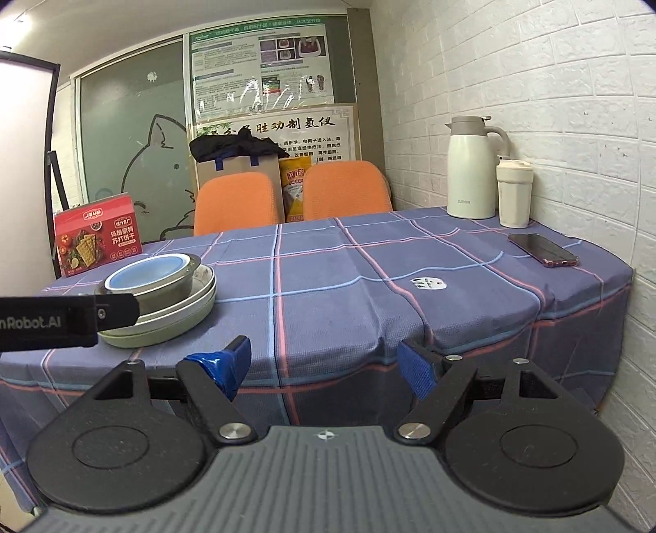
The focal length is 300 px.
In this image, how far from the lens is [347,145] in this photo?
1624 mm

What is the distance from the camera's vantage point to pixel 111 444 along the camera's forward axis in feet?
0.14

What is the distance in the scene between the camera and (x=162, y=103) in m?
1.42

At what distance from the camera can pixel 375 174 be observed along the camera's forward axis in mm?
1268

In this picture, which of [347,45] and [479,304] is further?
[347,45]

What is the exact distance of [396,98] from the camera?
129.5 centimetres

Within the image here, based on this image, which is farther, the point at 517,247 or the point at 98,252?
the point at 98,252

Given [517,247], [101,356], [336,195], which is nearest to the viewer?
[101,356]

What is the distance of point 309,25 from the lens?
1.34 m

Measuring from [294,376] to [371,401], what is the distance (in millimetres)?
81

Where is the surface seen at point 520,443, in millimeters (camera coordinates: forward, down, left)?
(45, 36, -39)

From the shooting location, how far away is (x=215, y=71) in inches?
54.17

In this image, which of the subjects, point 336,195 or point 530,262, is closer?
point 530,262

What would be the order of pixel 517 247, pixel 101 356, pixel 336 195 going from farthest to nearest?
pixel 336 195
pixel 517 247
pixel 101 356

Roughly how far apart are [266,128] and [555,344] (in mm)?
1634

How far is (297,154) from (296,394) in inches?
60.55

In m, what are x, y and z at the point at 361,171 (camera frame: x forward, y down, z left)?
(1.263, -0.409, -0.145)

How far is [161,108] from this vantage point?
142.7 centimetres

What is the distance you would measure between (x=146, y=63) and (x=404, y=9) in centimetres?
147.6

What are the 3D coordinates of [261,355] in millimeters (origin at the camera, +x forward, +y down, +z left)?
(268, 81, 60)

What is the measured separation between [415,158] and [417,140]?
0.09 meters

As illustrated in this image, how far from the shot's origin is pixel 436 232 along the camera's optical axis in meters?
0.60

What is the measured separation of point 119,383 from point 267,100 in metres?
1.73
